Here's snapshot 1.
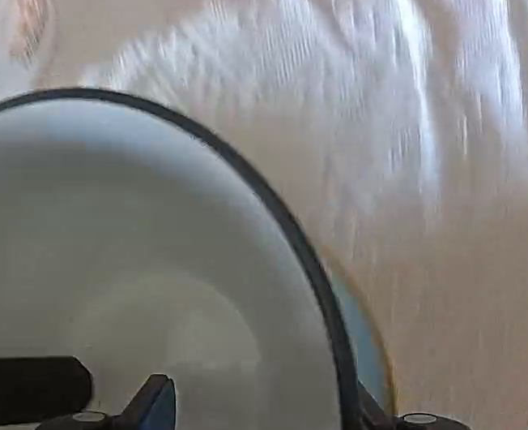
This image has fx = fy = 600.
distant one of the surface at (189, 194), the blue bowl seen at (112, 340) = the blue bowl seen at (112, 340)
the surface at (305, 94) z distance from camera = 29.0 centimeters
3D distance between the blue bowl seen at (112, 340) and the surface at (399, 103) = 17.4 centimeters
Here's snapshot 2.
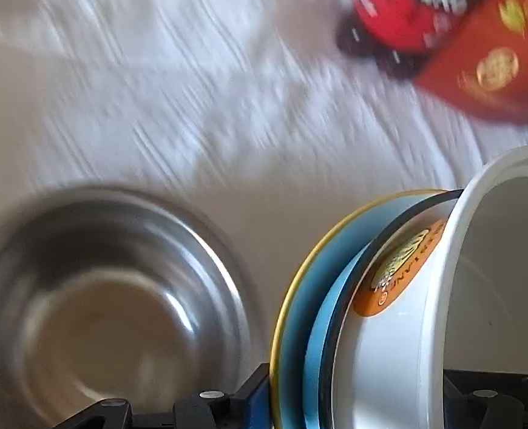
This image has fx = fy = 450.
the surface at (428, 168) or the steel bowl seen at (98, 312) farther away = the surface at (428, 168)
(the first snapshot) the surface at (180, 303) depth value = 15.9 centimeters
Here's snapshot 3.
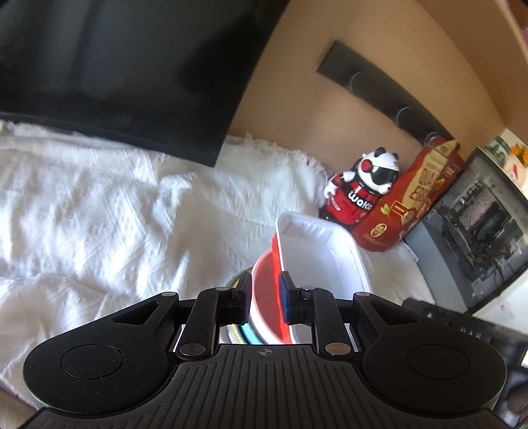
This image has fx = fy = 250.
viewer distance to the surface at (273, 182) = 54.2 centimeters
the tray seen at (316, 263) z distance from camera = 28.9 centimeters
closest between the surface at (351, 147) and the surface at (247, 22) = the surface at (247, 22)
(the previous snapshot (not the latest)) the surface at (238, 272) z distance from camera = 30.0 centimeters
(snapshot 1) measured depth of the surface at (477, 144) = 24.9 centimeters
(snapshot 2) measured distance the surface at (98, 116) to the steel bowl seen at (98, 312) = 14.9 centimeters
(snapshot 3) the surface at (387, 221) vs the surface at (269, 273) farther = the surface at (387, 221)
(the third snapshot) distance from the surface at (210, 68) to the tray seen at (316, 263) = 31.7 centimeters
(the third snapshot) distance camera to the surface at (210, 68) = 31.6 centimeters
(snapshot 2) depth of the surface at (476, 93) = 40.0 centimeters
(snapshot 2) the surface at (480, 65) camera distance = 37.1 centimeters
